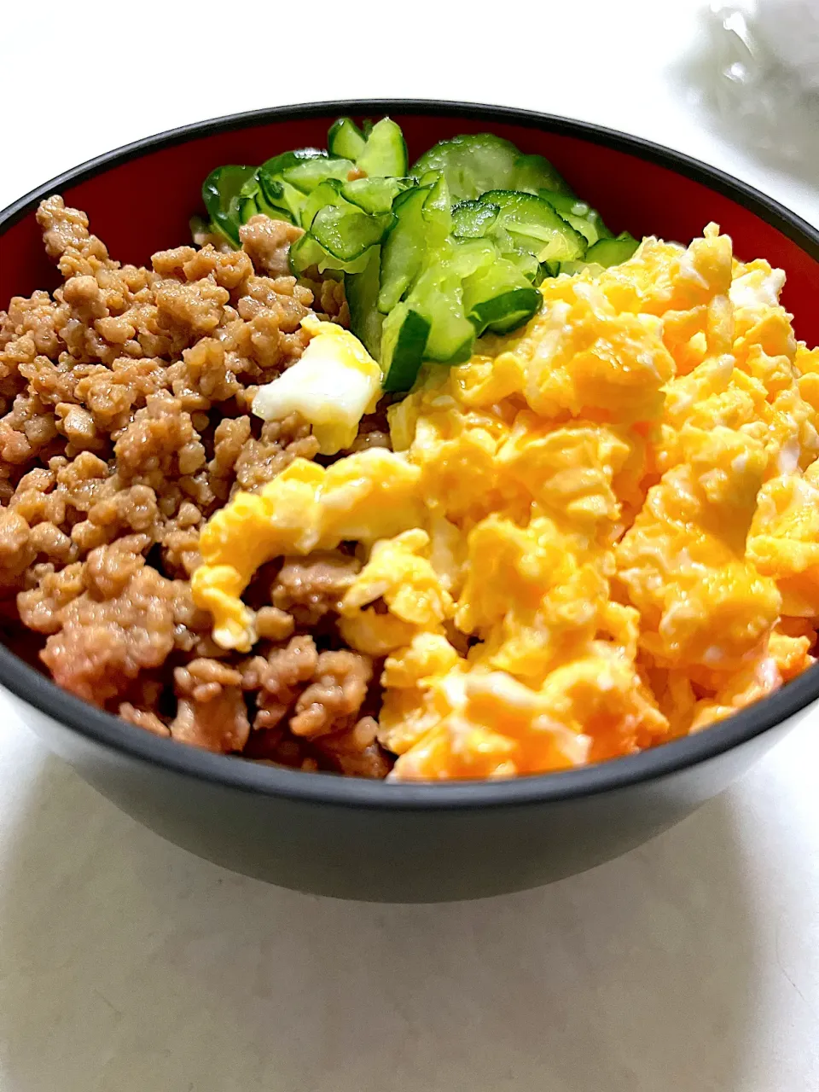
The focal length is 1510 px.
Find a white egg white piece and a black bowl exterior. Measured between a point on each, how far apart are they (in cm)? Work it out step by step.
White egg white piece: pixel (324, 386), depth ~ 26.2 cm
Black bowl exterior: pixel (397, 835), depth ~ 22.3 cm
Difference across the image ~ 7.1 cm
Depth difference = 26.2 - 22.3 = 3.9 cm
Distance = sqrt(difference across the image**2 + depth difference**2) = sqrt(7.1**2 + 3.9**2) = 8.1 cm
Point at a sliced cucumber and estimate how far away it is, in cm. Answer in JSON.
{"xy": [487, 167], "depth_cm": 33.0}
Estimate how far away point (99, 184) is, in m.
0.312
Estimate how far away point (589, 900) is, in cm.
28.0
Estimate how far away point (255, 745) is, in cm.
25.0
